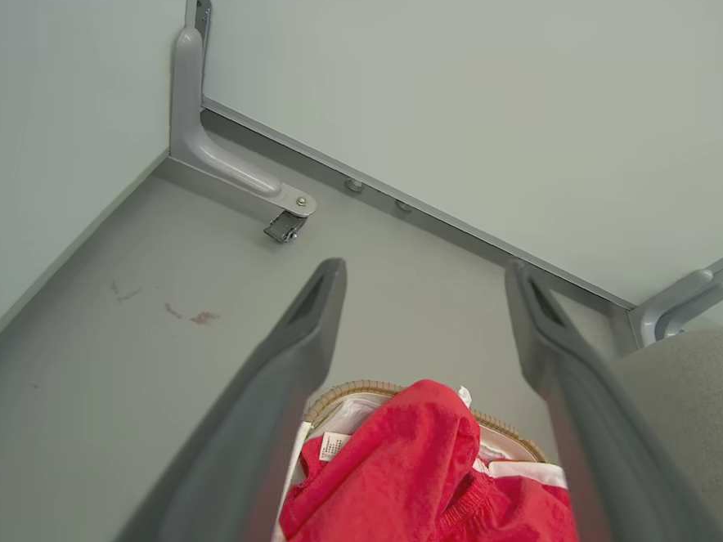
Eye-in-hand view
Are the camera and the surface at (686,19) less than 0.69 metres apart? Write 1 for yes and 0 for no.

1

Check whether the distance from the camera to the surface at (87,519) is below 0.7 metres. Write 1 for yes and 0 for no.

1

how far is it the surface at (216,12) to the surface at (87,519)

0.602 metres

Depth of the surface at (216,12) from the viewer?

0.545 metres

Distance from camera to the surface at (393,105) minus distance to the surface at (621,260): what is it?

-0.128 metres

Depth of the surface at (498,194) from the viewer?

0.665 metres

